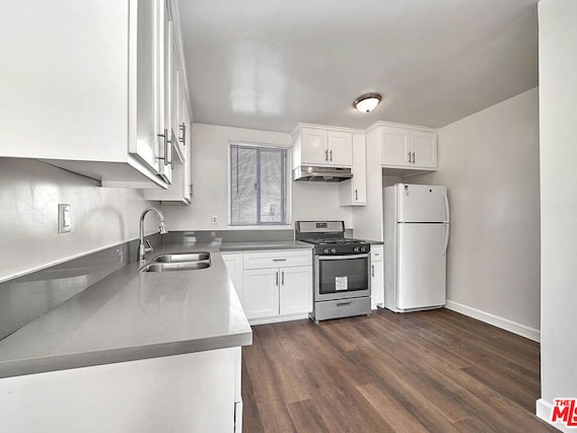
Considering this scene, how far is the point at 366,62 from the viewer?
1.96m

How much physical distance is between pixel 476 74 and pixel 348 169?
4.88 ft

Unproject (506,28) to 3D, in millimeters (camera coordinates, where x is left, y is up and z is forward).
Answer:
(-1407, 1220, 1685)

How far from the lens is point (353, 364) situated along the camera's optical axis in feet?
6.35

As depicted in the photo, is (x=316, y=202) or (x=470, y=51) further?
(x=316, y=202)

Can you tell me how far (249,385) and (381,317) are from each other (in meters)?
1.80

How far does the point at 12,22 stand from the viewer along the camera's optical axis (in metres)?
0.53

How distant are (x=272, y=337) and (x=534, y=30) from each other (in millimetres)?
3043

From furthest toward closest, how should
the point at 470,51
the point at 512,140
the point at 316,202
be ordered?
the point at 316,202 > the point at 512,140 > the point at 470,51

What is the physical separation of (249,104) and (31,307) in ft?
7.89

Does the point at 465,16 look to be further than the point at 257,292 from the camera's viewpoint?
No

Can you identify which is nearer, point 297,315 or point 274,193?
point 297,315

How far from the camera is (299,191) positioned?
11.3 ft

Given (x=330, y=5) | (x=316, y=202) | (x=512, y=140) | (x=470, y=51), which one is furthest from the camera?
(x=316, y=202)

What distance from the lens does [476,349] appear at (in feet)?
7.31

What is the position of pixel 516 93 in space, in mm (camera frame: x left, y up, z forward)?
(-2200, 1192, 2524)

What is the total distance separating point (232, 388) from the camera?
72cm

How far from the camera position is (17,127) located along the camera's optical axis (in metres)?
0.53

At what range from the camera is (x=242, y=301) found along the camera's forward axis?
258 centimetres

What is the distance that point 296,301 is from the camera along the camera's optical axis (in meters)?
2.75

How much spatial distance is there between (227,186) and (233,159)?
1.19ft

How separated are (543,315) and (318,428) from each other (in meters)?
1.41

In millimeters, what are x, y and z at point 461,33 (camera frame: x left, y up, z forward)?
(-1141, 1212, 1703)
